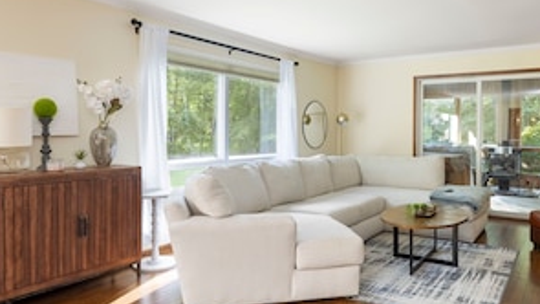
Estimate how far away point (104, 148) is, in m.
3.594
